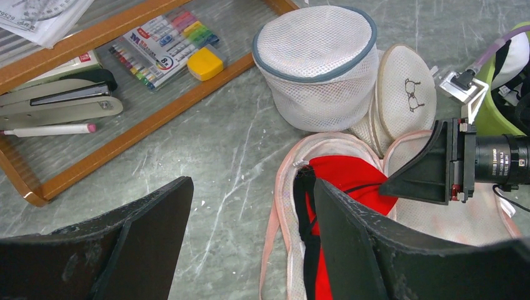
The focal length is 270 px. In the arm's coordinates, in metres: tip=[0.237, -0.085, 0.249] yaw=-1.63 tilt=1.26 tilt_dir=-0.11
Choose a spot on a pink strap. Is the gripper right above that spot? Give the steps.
Pink strap: at (273, 226)
Spot straight below the gripper: (231, 227)
Offset right in the picture ~ 0.058 m
Offset up in the picture ~ 0.002 m
Picture right, in the arm's axes = (cos(yaw), sin(yaw)) = (cos(-1.63), sin(-1.63)) = (-0.059, -0.998)
Picture up, in the arm's axes = (-sin(yaw), cos(yaw)) = (0.998, -0.059)
Move = offset right * picture right + offset up * picture up = 0.058 * (-0.059, -0.998) + 0.002 * (0.998, -0.059) = (-0.001, -0.058) m
Goal = tip + move = (0.237, -0.085) + (-0.001, -0.058) = (0.236, -0.143) m
Distance to move = sqrt((-0.001)**2 + (-0.058)**2) = 0.058 m
Lined up (within 0.02 m)? 0.058 >= 0.02, so no
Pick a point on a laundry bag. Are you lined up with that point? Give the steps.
Laundry bag: at (314, 47)
Spot straight below the gripper: (231, 227)
Offset right in the picture ~ 0.093 m
Offset up in the picture ~ 0.228 m
Picture right, in the arm's axes = (cos(yaw), sin(yaw)) = (cos(-1.63), sin(-1.63)) = (-0.059, -0.998)
Picture up, in the arm's axes = (-sin(yaw), cos(yaw)) = (0.998, -0.059)
Move = offset right * picture right + offset up * picture up = 0.093 * (-0.059, -0.998) + 0.228 * (0.998, -0.059) = (0.222, -0.106) m
Goal = tip + move = (0.237, -0.085) + (0.222, -0.106) = (0.459, -0.191) m
Distance to move = sqrt(0.222**2 + (-0.106)**2) = 0.246 m
Lined up (within 0.02 m)? 0.246 >= 0.02, so no
